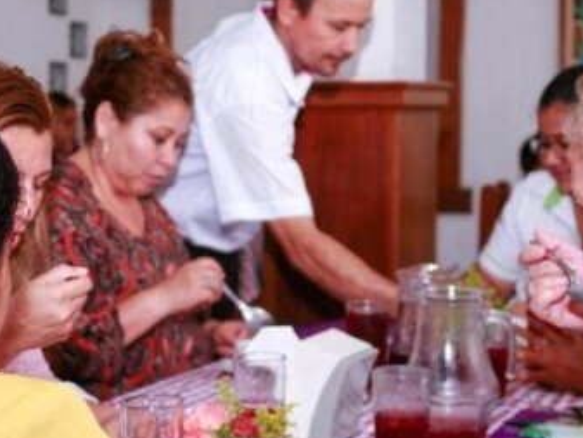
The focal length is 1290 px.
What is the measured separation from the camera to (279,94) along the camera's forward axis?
12.1ft

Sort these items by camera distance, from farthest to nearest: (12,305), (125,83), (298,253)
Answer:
(298,253)
(125,83)
(12,305)

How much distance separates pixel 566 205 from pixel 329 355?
1.73 m

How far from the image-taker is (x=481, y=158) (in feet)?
22.7

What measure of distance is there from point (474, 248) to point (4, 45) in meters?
2.68

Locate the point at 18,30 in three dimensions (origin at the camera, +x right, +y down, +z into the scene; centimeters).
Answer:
(-138, -95, 650)

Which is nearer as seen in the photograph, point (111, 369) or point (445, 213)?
point (111, 369)

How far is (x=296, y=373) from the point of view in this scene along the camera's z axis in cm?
211

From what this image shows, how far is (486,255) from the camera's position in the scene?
12.6 ft

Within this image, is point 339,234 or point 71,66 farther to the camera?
point 71,66

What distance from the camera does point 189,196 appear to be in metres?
3.76

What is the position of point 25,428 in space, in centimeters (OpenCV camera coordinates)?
(-22, 17, 105)

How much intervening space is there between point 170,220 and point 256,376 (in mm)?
1232

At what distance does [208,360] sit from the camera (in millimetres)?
2979

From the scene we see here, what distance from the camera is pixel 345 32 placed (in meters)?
3.80

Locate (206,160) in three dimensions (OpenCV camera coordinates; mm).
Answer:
(-244, -169, 3713)

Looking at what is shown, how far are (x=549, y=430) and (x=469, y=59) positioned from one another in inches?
195

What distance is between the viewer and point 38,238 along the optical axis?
91.9 inches

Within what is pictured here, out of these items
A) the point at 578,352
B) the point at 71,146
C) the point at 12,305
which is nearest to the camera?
the point at 12,305

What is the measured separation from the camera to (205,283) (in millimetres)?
2769

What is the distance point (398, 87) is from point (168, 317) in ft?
5.21

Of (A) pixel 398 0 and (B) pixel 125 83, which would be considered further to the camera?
(A) pixel 398 0

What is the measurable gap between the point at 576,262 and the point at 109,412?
886 millimetres
